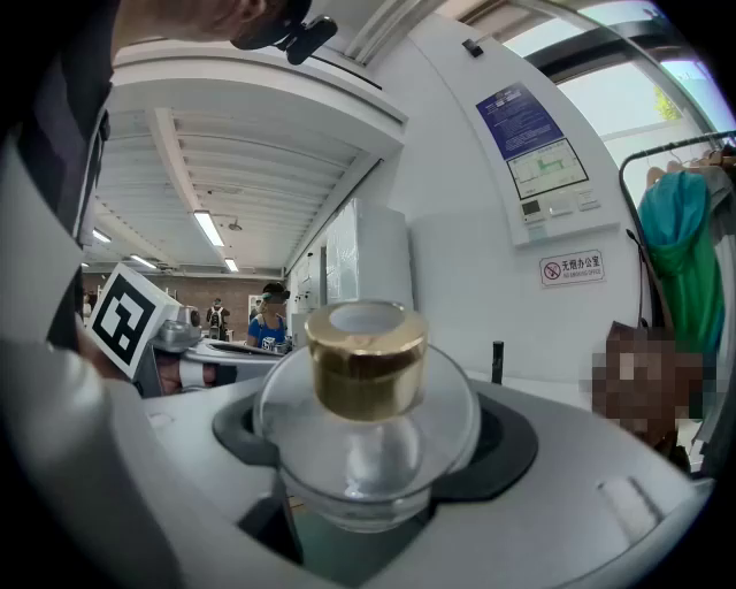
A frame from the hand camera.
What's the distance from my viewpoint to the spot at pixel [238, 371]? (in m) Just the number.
0.118
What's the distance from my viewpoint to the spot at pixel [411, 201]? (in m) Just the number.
1.068
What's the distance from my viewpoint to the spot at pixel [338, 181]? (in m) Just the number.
1.853
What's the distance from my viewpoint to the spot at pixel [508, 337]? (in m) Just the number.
0.587
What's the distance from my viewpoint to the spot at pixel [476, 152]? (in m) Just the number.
0.671
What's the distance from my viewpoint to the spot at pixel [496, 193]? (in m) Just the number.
0.625
